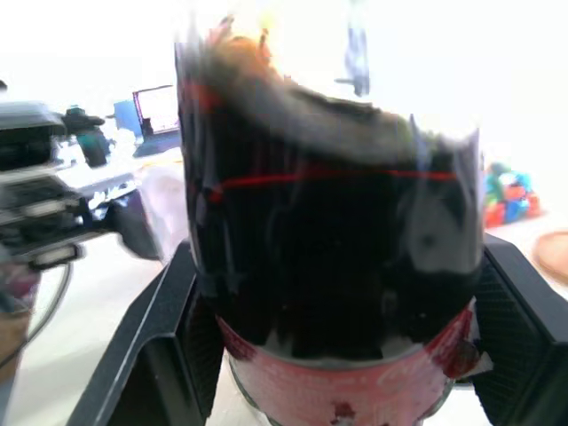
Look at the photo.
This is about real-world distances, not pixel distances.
<question>What is the Euclidean distance between the point at <399, 401> and the point at <537, 408>?</question>
<answer>~22 millimetres</answer>
<question>What is the Euclidean distance between the point at <495, 384> and the point at <161, 302>?</question>
<answer>~63 millimetres</answer>
<question>What is the Euclidean distance between the point at <208, 392> and the point at <209, 325>?</question>
<answer>~14 millimetres</answer>
